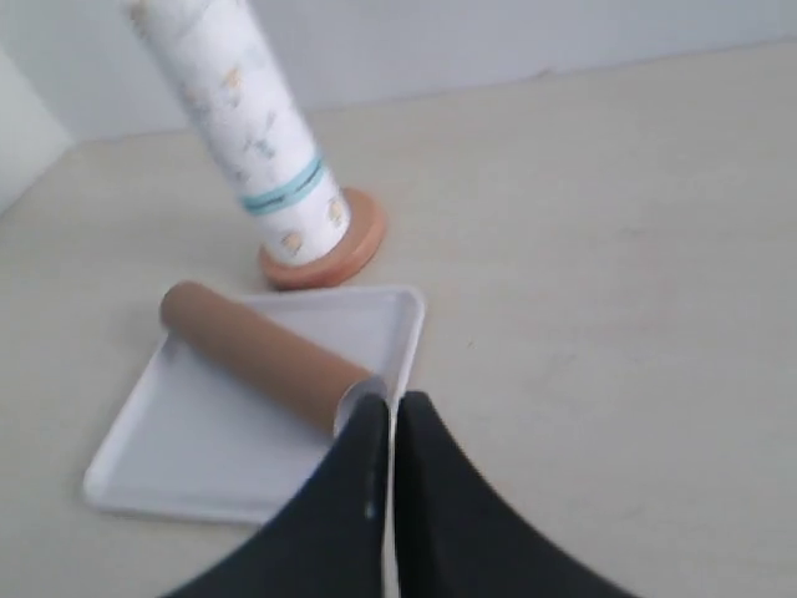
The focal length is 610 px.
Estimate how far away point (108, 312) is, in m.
0.67
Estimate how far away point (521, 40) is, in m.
0.65
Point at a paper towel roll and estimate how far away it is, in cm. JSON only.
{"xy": [208, 44], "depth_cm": 43.5}
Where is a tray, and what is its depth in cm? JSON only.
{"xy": [197, 447], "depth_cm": 48.6}
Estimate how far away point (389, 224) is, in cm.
59.7
